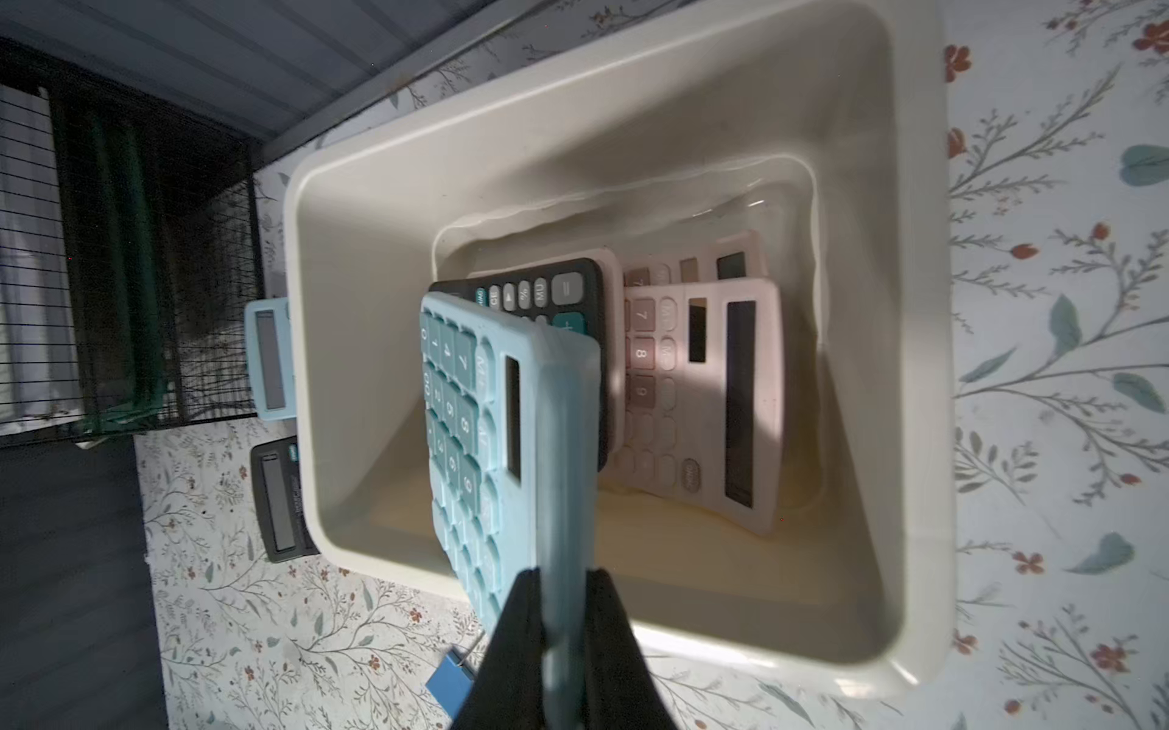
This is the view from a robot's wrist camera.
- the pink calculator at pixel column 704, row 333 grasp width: 85 mm
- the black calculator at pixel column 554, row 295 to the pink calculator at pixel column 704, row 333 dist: 89 mm
